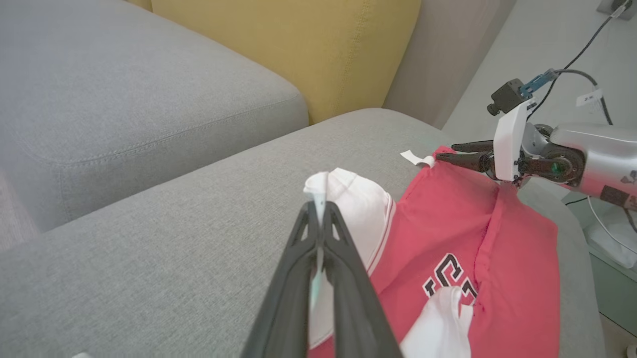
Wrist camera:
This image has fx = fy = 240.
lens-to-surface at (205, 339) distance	16 centimeters
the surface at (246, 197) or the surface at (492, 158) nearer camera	The surface at (246, 197)
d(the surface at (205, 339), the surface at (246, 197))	14 centimeters
